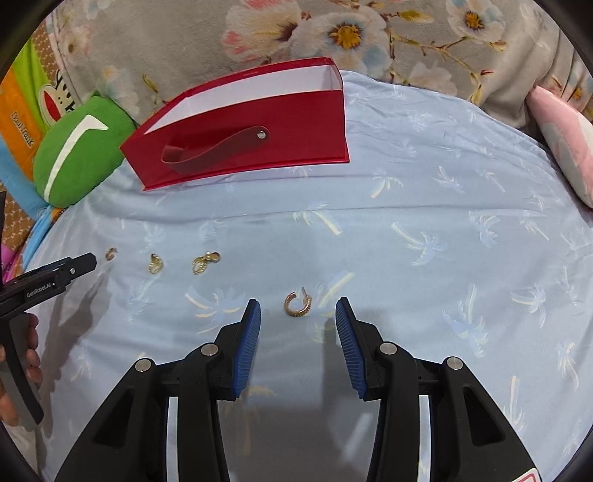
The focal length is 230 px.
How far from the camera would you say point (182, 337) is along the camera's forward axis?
0.467 feet

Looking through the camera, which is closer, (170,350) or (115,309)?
(170,350)

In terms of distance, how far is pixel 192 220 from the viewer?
0.732 feet

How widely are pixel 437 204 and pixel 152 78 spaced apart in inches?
25.45

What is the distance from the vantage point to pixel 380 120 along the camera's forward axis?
333mm

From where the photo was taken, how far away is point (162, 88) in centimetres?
39.3

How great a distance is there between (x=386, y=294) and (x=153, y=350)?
0.18 metres

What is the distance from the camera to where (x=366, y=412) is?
0.10 m

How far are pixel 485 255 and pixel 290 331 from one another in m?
0.17

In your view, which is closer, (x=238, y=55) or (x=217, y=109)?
(x=217, y=109)

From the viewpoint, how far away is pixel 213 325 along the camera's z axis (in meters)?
0.15

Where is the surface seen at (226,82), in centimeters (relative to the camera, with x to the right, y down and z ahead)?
(-14.8, -34.6, 36.9)

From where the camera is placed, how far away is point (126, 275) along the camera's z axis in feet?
0.62

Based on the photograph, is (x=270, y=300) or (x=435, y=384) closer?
(x=435, y=384)

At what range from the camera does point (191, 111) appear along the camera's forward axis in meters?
0.41

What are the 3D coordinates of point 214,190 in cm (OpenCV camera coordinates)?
(-10.0, -7.0, 25.6)

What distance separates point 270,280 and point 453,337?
0.14 meters
